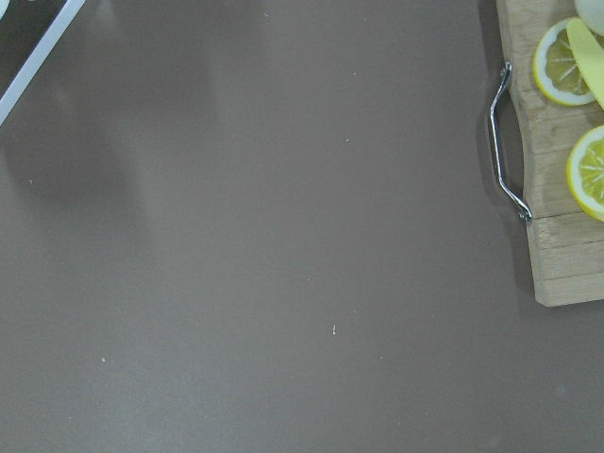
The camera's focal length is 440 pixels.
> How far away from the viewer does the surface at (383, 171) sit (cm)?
32.9cm
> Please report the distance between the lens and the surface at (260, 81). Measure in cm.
32.9cm
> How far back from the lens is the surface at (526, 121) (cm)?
30.7cm
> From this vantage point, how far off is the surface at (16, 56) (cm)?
33.5cm
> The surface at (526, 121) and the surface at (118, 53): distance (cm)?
30.3cm
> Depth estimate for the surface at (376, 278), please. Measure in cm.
33.7cm
